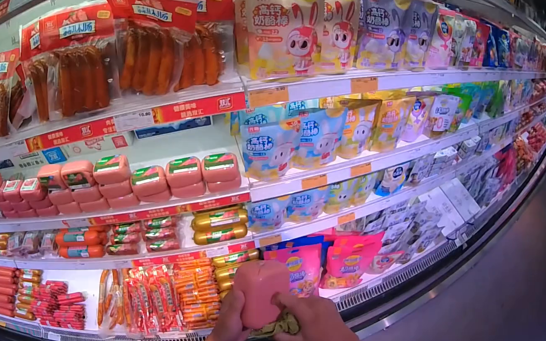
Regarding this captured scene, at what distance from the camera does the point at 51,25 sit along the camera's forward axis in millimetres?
326

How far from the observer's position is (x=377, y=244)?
1040 mm

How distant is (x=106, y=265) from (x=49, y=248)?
0.29 m

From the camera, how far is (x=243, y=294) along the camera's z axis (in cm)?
32.5

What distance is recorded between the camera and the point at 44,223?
0.63 meters

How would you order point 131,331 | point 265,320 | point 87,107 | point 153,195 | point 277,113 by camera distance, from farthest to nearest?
1. point 131,331
2. point 277,113
3. point 153,195
4. point 87,107
5. point 265,320

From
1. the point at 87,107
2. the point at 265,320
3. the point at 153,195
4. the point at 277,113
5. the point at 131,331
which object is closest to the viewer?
the point at 265,320

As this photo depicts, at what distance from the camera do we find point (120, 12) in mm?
373

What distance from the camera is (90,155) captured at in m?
0.83

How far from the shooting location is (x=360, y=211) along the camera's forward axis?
115.3 cm

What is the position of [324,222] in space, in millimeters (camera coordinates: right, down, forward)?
(228, 228, 1104)

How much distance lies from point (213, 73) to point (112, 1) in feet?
0.89

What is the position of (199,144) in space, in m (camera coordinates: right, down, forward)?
(-0.263, -0.093, 0.896)

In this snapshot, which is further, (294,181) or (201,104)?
(294,181)

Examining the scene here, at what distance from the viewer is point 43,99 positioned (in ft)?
1.30

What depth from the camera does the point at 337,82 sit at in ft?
1.94

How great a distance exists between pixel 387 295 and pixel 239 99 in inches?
61.58

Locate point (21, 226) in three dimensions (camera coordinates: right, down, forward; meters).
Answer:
(-0.902, 0.246, 0.586)

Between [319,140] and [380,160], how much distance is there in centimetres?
29.6

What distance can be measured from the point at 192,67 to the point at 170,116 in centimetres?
11.6

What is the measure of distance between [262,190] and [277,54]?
0.42m

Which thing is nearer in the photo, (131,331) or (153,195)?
(153,195)

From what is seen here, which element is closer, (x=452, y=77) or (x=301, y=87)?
(x=301, y=87)
